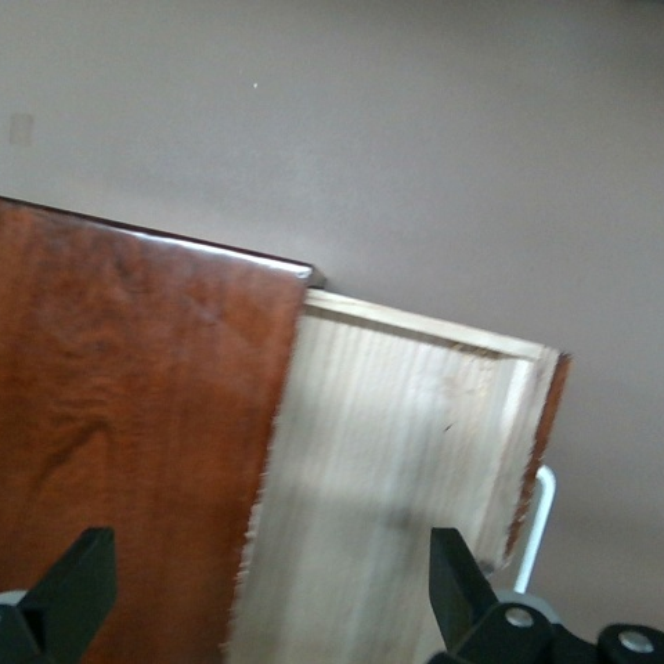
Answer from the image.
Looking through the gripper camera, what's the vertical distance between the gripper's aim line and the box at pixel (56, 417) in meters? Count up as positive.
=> 0.003
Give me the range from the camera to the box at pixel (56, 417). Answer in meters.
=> 0.313
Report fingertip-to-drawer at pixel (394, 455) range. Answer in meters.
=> 0.244
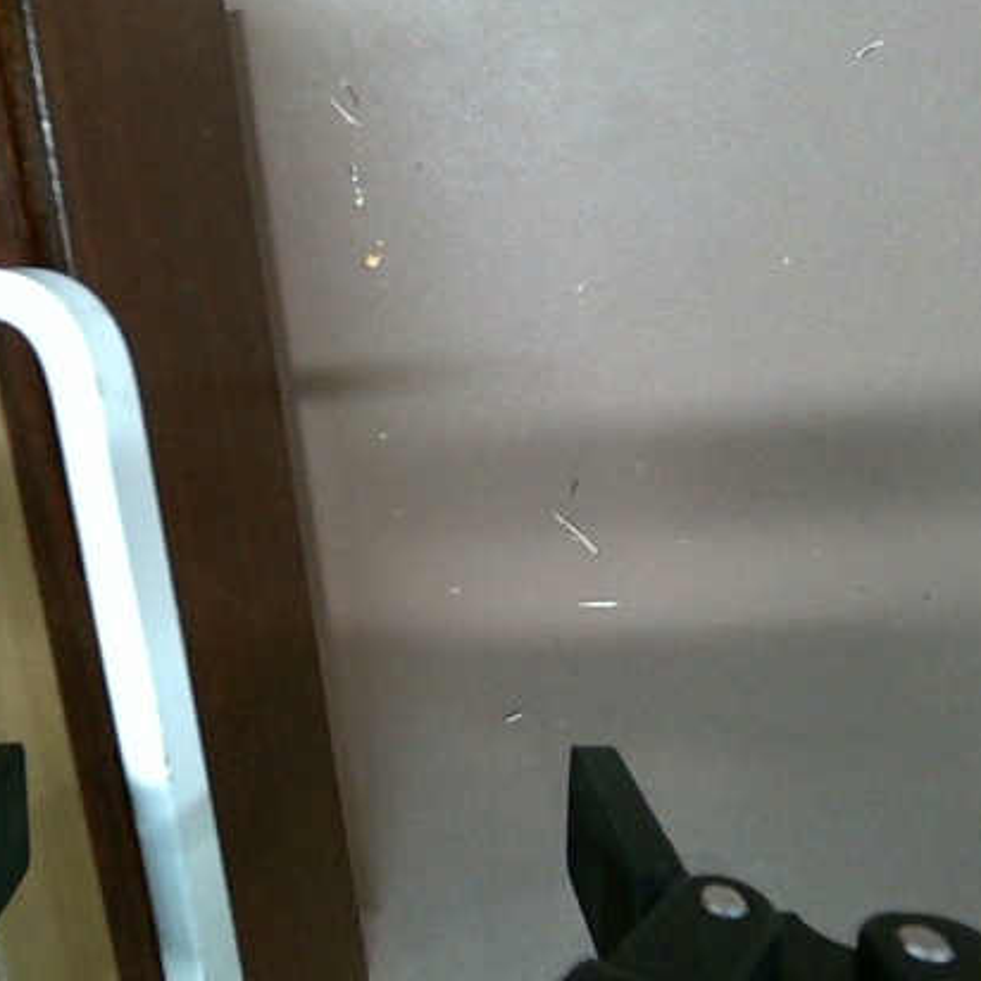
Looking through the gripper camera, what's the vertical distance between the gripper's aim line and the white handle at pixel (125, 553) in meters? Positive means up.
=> 0.046
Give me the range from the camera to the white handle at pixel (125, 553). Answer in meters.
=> 0.132
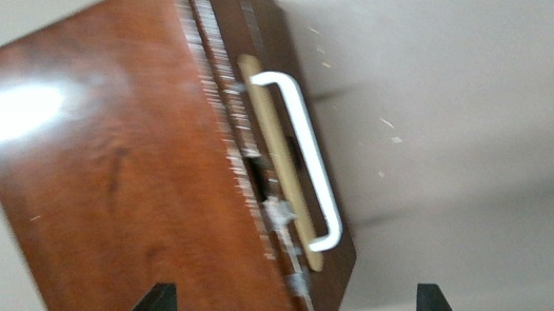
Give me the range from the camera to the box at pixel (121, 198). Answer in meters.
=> 0.348
